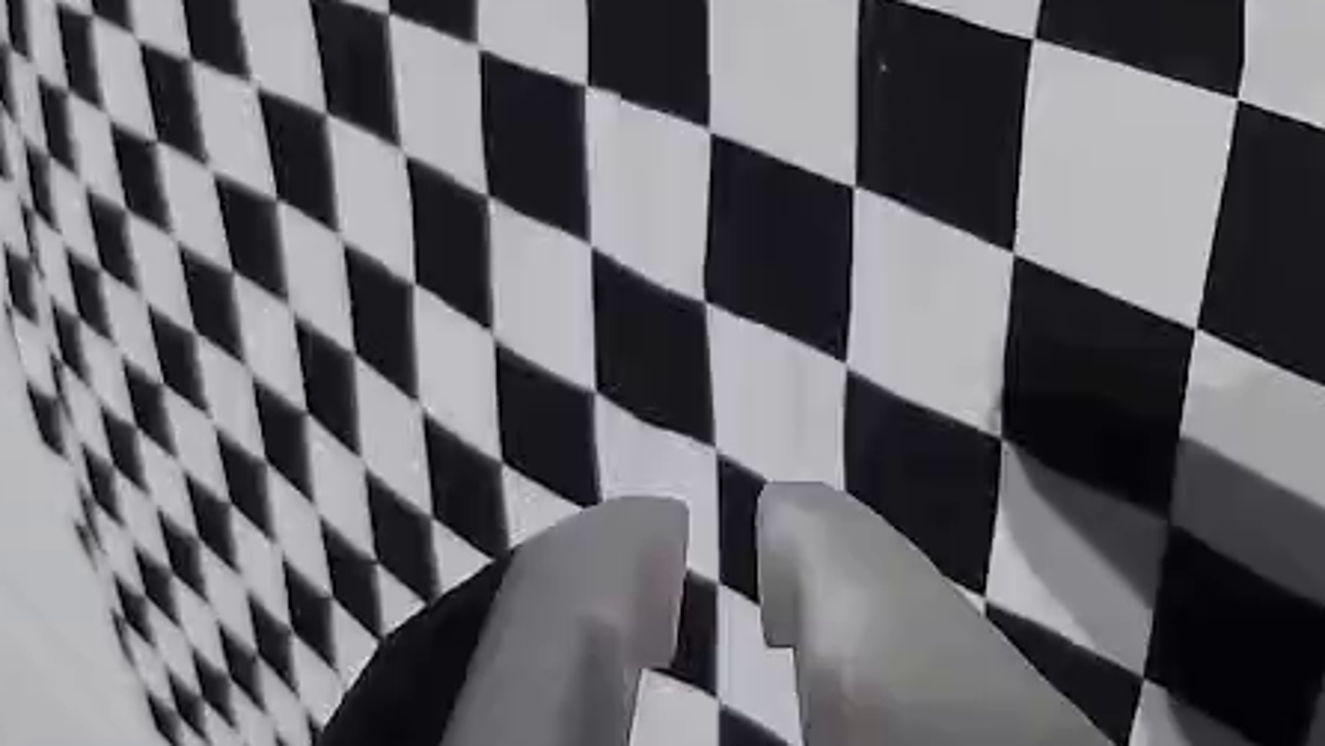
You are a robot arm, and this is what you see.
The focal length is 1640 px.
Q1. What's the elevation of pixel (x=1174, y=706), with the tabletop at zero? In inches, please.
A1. Around 0.0 inches.

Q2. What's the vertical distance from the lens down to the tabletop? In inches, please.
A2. Around 4.5 inches.

